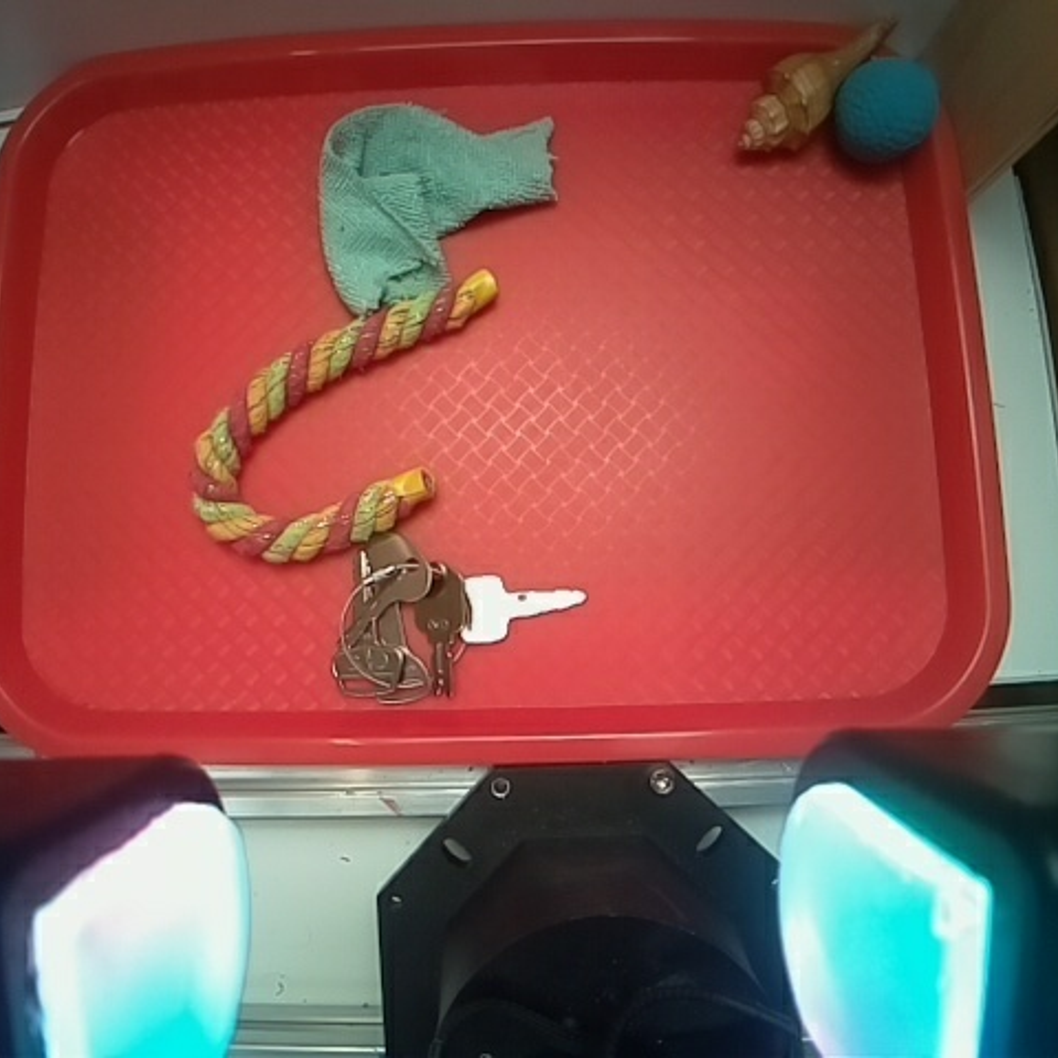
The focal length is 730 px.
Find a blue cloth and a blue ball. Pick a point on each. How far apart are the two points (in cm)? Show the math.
Blue cloth: at (408, 188), depth ~ 28.3 cm
Blue ball: at (884, 106), depth ~ 26.5 cm
Gap across the image ~ 18.7 cm
Depth gap = 28.3 - 26.5 = 1.8 cm
Straight-line distance = sqrt(gap across the image**2 + depth gap**2) = sqrt(18.7**2 + 1.8**2) = 18.8 cm
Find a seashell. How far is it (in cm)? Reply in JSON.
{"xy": [803, 93], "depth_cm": 27.1}
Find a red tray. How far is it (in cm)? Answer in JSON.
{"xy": [763, 441], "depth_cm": 28.7}
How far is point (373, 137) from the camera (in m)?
0.290
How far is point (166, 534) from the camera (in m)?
0.293
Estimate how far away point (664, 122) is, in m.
0.301
